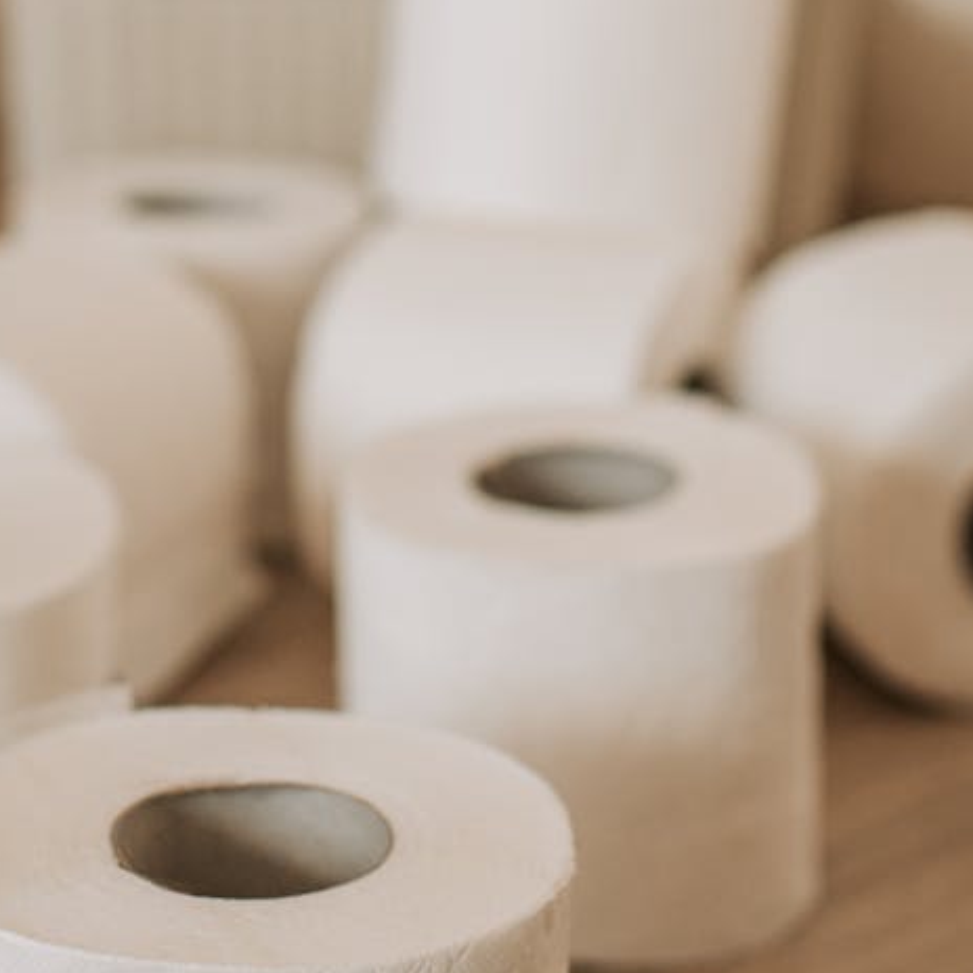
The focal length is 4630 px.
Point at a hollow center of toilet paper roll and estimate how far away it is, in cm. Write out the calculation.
Position in the image: (252, 839)
Edges: (112, 839), (393, 837)
Size in the image = √((393 − 112)² + (839 − 837)²) = 281 px
Physical size ≈ 4.6 cm
Depth = focal length × physical size / size in the image = 4630 × 4.6 / 281 = 75.8 cm
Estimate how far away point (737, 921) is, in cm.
91.5
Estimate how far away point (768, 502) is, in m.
0.92
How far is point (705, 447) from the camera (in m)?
0.96
